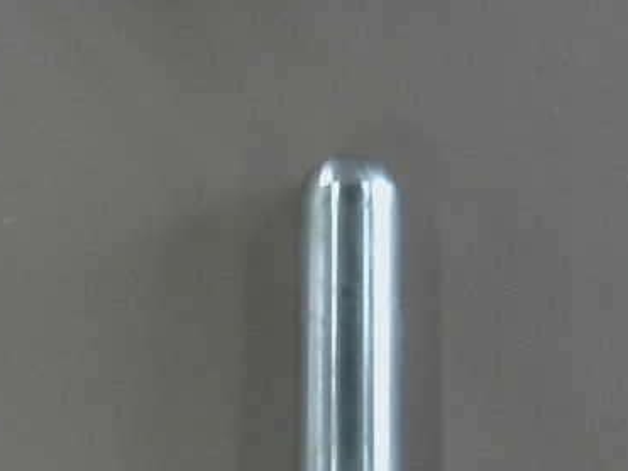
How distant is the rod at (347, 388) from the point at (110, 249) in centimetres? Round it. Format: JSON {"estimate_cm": 7}
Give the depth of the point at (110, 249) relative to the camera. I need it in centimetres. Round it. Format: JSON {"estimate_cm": 20}
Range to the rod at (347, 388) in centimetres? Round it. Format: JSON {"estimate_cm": 18}
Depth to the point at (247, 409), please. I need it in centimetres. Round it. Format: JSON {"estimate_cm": 19}
